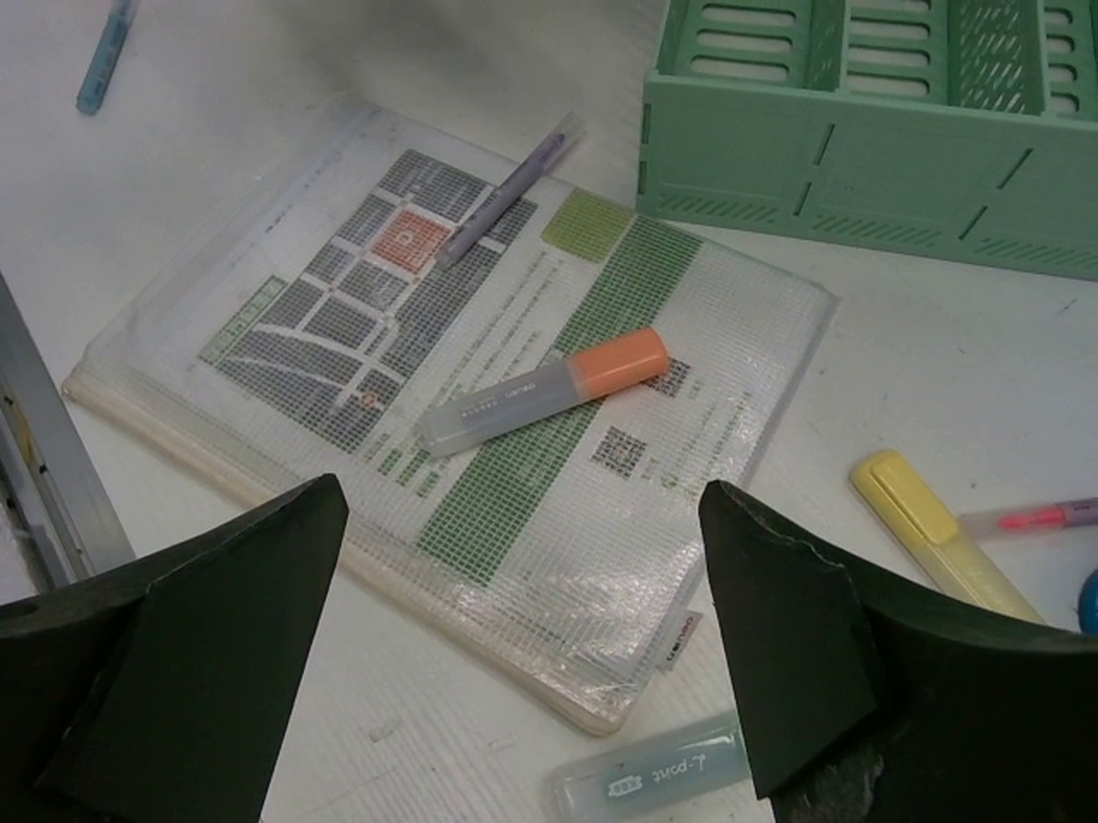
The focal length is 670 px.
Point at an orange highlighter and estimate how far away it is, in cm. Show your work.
Location: (549, 386)
Opposite edges: (421, 439), (666, 346)
Span in pixels = √((666 - 421)² + (439 - 346)²) = 262 px
True span ≈ 12.1 cm
Distance from the camera = focal length × true span / span in pixels = 670 × 12.1 / 262 = 30.9 cm
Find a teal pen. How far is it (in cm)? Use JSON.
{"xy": [678, 780], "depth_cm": 25.4}
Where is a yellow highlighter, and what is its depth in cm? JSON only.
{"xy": [935, 532], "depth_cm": 27.4}
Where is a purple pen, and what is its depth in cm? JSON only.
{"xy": [506, 189], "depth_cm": 36.5}
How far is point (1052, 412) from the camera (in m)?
0.306
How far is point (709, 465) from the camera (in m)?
0.304
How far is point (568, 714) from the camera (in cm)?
26.7
